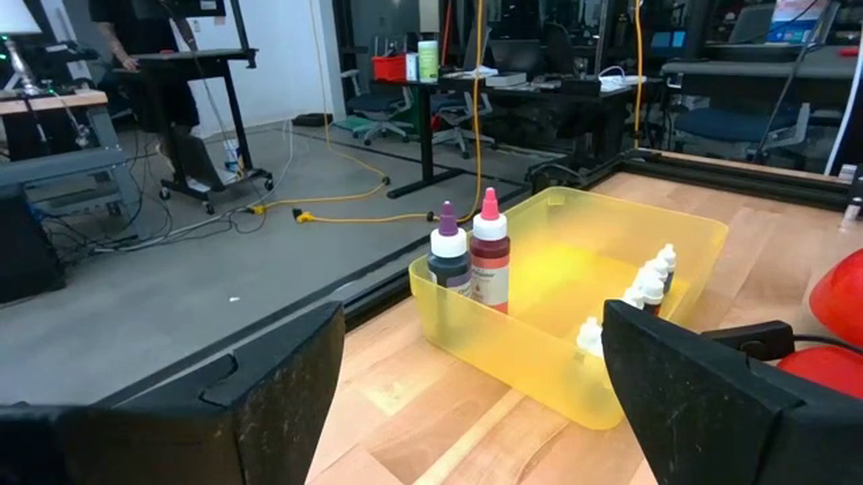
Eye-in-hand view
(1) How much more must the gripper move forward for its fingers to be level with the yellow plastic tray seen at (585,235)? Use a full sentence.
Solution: The yellow plastic tray lies ahead of the gripper tips, along the gripper axis, by 38.1 cm.
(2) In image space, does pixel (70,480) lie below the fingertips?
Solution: Yes.
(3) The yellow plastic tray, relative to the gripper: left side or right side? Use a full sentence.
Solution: To reach the yellow plastic tray, the hand has to go right.
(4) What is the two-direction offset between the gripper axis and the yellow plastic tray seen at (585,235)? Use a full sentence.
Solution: The in-plane displacement from the gripper axis to the yellow plastic tray seen at (585,235) amounts to 16.2 cm to the right and 10.3 cm down.
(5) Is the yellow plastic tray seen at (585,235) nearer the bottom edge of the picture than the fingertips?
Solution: No.
